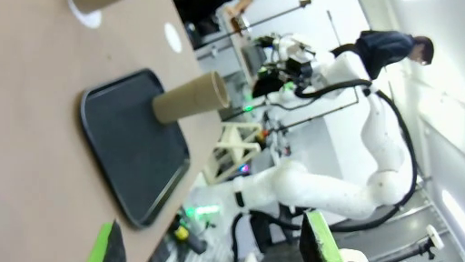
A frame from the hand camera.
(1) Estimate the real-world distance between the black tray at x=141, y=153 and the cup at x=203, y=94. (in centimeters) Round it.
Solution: 18 centimeters.
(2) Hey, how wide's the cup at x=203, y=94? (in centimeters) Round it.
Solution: 7 centimeters.
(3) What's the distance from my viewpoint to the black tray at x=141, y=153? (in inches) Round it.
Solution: 25 inches.
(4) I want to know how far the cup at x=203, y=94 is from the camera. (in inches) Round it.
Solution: 27 inches.
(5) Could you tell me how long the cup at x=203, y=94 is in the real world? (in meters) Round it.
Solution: 0.17 meters.
